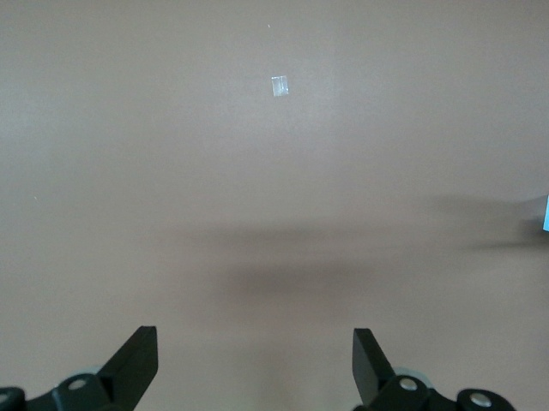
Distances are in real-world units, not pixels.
> What distance is there between the point at x=503, y=88 and the point at x=479, y=264? Roughly is fine.
0.29 meters
> How far off is the table at x=255, y=348 from whoever took this picture? Roughly is fine.
0.62 meters
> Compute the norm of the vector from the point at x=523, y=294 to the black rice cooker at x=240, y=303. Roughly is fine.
Not found
